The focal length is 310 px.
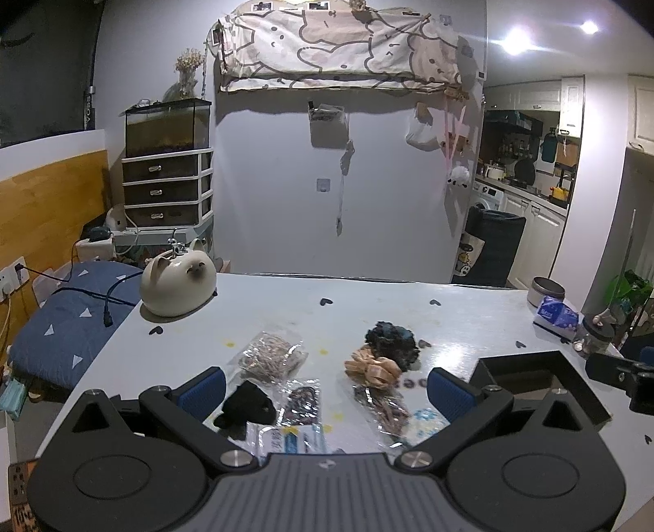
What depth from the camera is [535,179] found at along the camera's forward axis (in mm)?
2467

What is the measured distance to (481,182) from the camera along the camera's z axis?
9.216 ft

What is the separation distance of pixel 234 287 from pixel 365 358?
14.76 inches

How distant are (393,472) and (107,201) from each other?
1582mm

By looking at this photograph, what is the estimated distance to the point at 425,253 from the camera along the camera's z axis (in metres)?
1.384

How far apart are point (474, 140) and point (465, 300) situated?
0.869 metres

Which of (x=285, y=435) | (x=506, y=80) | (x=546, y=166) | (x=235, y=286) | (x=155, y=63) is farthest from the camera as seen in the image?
(x=546, y=166)

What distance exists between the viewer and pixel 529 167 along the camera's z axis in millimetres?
2455

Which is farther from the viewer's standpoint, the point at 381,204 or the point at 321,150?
the point at 381,204

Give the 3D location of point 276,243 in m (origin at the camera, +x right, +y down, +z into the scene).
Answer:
(-0.221, -0.247, 1.343)

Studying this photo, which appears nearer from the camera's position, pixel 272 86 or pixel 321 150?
pixel 272 86

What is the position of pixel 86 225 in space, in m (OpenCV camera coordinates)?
(-1.014, -0.311, 0.964)

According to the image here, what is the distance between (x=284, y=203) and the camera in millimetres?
1259

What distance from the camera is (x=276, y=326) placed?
1.878 ft

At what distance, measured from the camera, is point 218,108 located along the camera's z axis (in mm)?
1022

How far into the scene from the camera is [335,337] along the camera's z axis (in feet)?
1.833

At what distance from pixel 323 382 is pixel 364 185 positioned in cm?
99.6

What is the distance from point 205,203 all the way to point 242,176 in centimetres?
20.2

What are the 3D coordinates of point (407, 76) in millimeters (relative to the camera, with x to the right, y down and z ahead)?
(323, -885, 945)

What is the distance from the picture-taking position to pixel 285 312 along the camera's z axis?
2.020ft

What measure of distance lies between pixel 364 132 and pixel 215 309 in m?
0.945

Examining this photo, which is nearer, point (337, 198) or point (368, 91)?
point (368, 91)

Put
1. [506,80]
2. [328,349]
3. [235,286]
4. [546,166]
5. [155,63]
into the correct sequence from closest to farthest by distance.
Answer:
1. [328,349]
2. [235,286]
3. [155,63]
4. [506,80]
5. [546,166]
